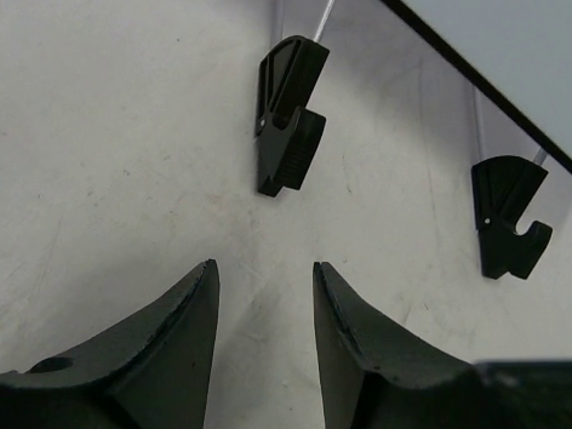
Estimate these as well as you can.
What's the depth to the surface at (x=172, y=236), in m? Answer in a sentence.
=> In this image, the depth of the surface at (x=172, y=236) is roughly 0.184 meters.
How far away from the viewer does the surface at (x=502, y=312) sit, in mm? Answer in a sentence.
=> In this image, the depth of the surface at (x=502, y=312) is roughly 268 millimeters.
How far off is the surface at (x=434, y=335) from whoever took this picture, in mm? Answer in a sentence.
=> The surface at (x=434, y=335) has a depth from the camera of 236 millimeters.
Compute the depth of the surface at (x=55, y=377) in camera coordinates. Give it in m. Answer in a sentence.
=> The surface at (x=55, y=377) has a depth from the camera of 0.064 meters.
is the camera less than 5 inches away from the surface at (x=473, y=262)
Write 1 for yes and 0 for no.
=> 0
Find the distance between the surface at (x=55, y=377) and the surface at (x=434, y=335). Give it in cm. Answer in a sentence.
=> The vector from the surface at (x=55, y=377) to the surface at (x=434, y=335) has a length of 20.5 centimeters.
